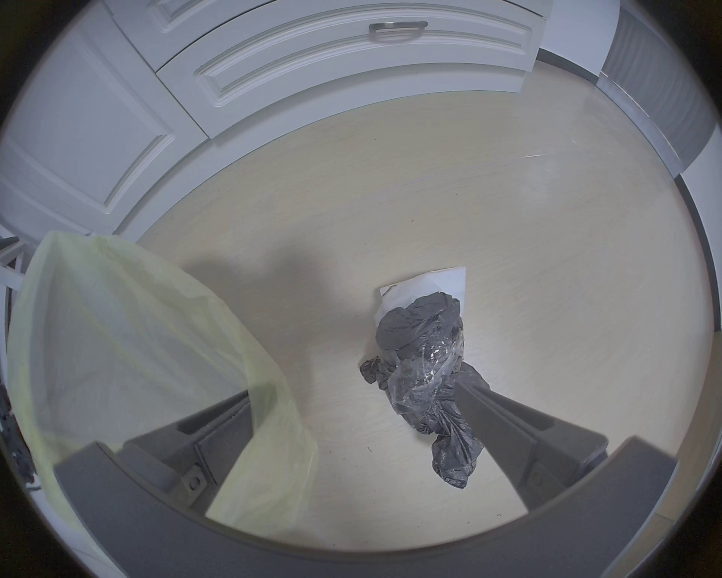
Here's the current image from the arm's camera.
> Give me the range from the camera to point x=258, y=174. I need it in m. Round it.
0.32
> What's the range from the camera to point x=226, y=189? I need it in m. Round it.
0.33
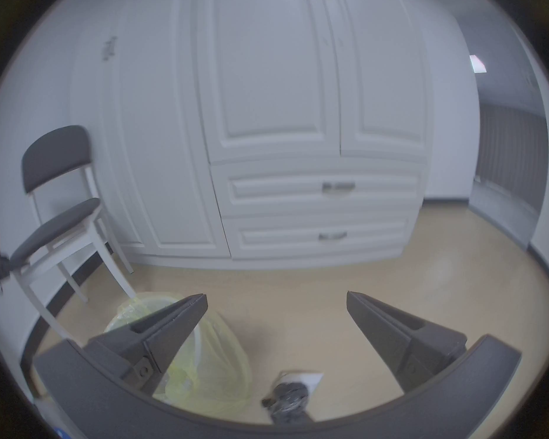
> Give me the range from the camera to point x=165, y=301. I need it in m. Round it.
0.24
> What's the range from the camera to point x=298, y=114? I need it in m. Round it.
0.37
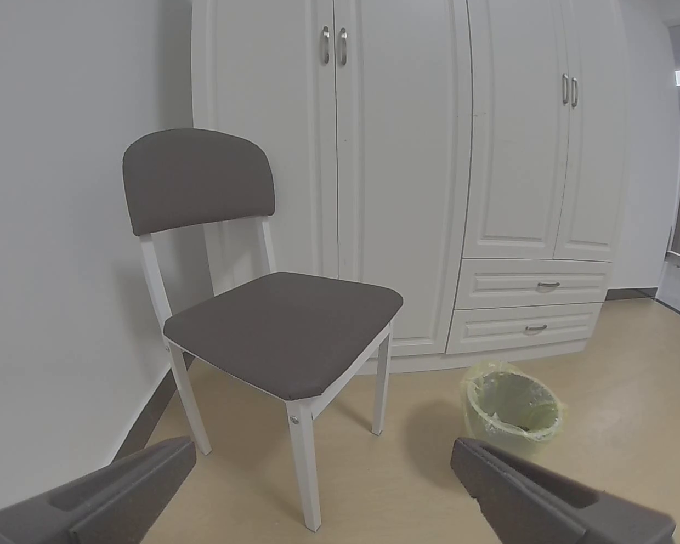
> Give me the range from the camera to point x=397, y=134. I need it in m. Round it.
0.76
> What's the range from the camera to point x=270, y=89? I need it in m. Round it.
0.69
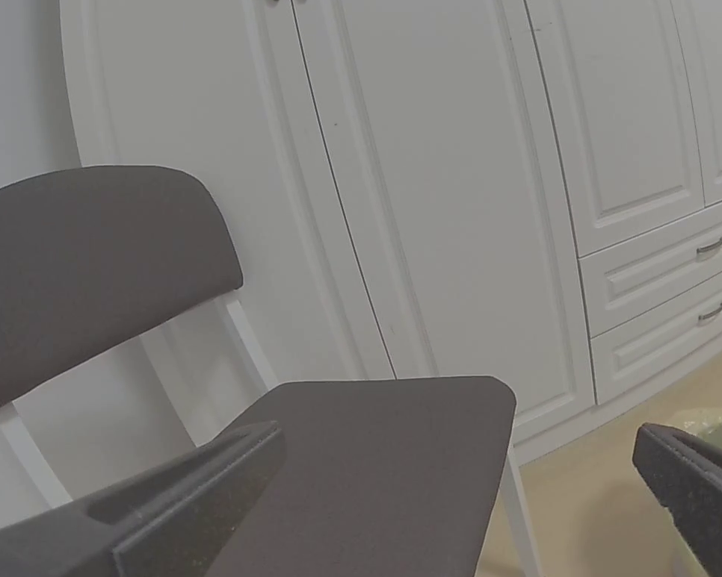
> Give me the range from the camera to point x=576, y=249. I need it in m. Round it.
0.66
> What's the range from the camera to point x=654, y=113? I need it in m. Round it.
0.60
